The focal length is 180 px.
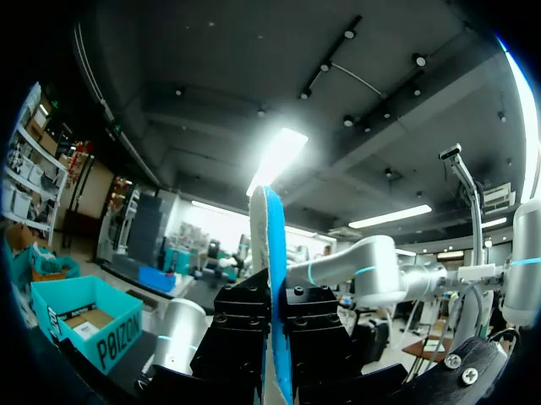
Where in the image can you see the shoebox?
[84, 325]

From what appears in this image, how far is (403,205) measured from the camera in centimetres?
397.1

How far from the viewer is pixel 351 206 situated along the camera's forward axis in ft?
17.502

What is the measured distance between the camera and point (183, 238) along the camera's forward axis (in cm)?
593.1

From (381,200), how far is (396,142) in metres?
2.259

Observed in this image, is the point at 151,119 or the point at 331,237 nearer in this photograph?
the point at 151,119

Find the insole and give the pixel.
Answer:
(273, 252)

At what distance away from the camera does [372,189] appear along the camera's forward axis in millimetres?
3710

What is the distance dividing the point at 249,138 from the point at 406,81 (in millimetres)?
2643

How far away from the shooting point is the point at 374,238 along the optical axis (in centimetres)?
39.9

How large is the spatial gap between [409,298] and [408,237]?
24.565 ft

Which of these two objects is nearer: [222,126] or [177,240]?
[222,126]

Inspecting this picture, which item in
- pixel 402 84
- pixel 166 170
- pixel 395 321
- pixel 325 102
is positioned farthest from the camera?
pixel 166 170

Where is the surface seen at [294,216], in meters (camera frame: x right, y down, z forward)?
(0.573, 0.260, 6.402)

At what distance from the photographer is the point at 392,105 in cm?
167.6

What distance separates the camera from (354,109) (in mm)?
2151

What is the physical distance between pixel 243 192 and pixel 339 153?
164.89 inches

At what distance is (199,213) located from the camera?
6286 millimetres

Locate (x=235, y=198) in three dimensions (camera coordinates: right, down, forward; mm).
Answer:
(-1549, -377, 6289)
